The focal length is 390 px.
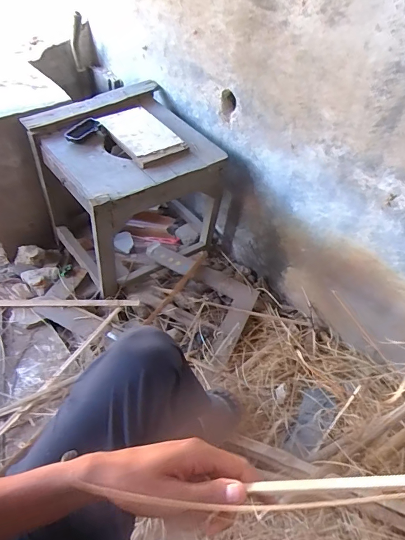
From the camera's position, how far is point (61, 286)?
1205 millimetres

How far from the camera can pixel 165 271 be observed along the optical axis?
1322 millimetres

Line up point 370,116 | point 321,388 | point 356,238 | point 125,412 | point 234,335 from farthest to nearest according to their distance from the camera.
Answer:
point 234,335 → point 321,388 → point 356,238 → point 370,116 → point 125,412

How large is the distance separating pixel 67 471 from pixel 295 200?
0.863 meters

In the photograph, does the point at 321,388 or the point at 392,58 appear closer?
the point at 392,58

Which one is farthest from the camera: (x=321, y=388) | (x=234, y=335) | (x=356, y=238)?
(x=234, y=335)

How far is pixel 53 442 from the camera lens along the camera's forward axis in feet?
1.662

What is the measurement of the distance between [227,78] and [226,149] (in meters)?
0.204

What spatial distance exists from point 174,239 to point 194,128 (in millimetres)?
420

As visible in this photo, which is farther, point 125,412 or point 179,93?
point 179,93

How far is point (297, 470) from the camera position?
0.876 metres

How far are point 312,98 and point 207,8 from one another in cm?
38.2

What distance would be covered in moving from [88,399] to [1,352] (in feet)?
2.332

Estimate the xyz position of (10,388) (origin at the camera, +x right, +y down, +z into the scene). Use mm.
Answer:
(-500, 309, 1014)

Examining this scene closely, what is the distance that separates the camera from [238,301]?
1.243 metres

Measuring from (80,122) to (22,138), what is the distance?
174mm

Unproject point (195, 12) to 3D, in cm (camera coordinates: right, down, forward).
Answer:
(-1.8, -67.4, 99.8)

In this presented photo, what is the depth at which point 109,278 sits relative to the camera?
1178 mm

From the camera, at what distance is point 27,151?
1.147m

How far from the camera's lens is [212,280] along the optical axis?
1270mm

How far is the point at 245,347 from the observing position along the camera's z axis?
45.68 inches

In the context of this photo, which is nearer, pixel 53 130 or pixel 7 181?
pixel 53 130

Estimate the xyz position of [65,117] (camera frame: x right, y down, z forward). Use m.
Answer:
(-0.407, -0.453, 1.135)
